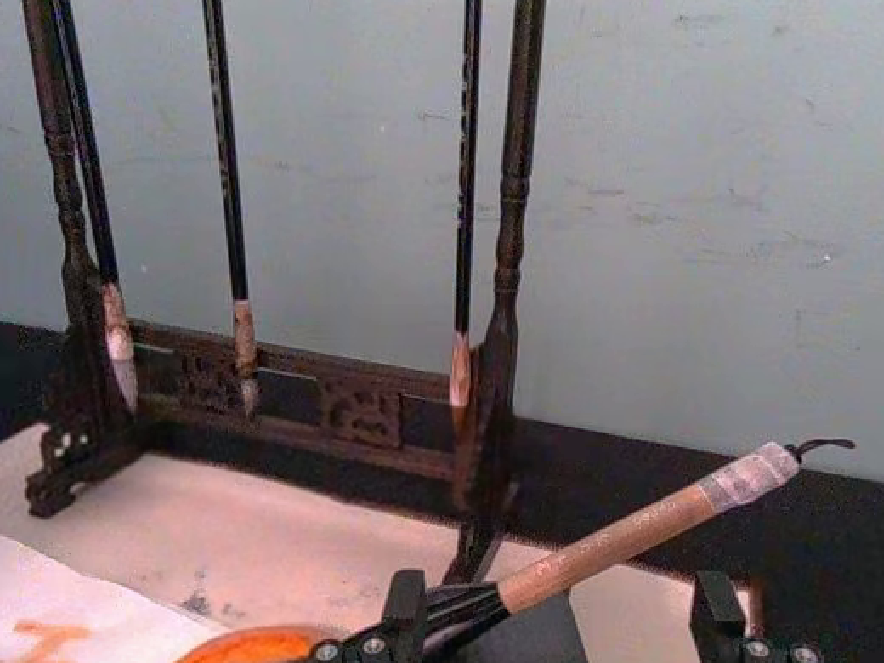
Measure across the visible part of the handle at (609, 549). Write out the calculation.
Real size ≈ 11.4 cm
Edges: (504, 603), (792, 456)
Apparent size = √((792 - 504)² + (603 - 456)²) = 323 px
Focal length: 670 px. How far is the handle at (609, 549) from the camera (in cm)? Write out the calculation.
Depth = focal length × real size / apparent size = 670 × 11.4 / 323 = 23.6 cm
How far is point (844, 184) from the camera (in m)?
0.417
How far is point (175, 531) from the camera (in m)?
0.380
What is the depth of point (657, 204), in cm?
45.1
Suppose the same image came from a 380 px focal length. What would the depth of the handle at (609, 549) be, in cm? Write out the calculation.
Depth = focal length × real size / apparent size = 380 × 11.4 / 323 = 13.4 cm
